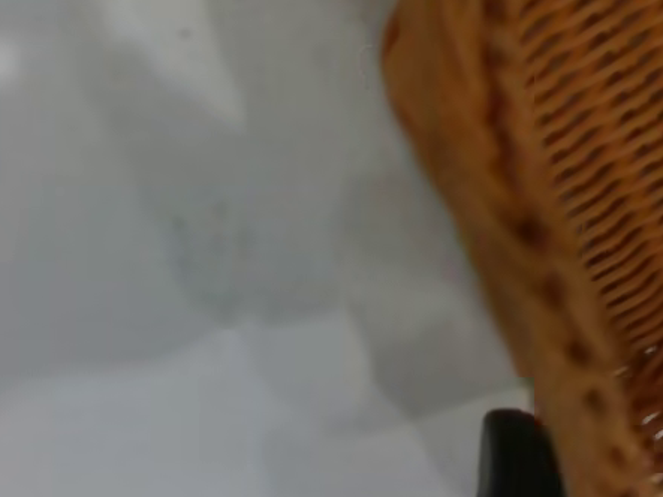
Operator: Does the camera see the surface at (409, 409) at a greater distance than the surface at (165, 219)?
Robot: Yes
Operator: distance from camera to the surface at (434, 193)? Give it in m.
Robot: The surface at (434, 193) sits about 0.237 m away.
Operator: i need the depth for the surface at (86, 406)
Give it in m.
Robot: About 0.217 m from the camera.
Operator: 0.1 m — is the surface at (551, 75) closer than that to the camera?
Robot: No
